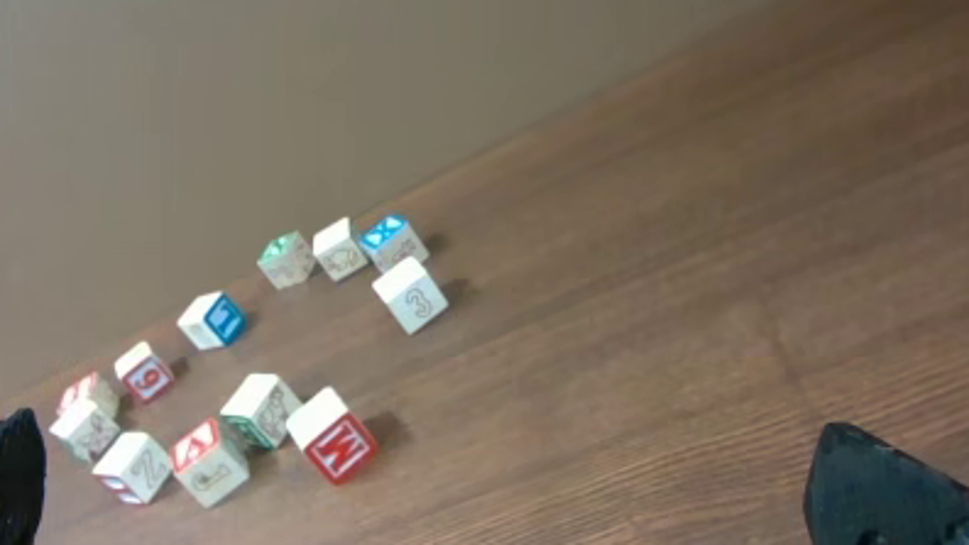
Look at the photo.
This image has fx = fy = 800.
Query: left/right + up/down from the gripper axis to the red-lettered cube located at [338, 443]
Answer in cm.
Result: Aligning the claw with the red-lettered cube located at [338, 443] in the tool frame takes 4.4 cm left and 21.2 cm down.
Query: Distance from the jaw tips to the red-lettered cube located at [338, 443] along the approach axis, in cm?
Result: Around 22.5 cm to go.
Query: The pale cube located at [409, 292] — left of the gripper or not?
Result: yes
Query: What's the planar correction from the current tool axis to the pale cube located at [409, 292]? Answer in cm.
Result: The sideways and vertical offset from the gripper's axis to the pale cube located at [409, 292] is 1.1 cm left and 18.4 cm down.
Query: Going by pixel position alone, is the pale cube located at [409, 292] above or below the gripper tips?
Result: The pale cube located at [409, 292] appears above the gripper tips in the image.
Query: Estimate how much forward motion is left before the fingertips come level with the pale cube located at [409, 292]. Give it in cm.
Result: Something like 31.6 cm.
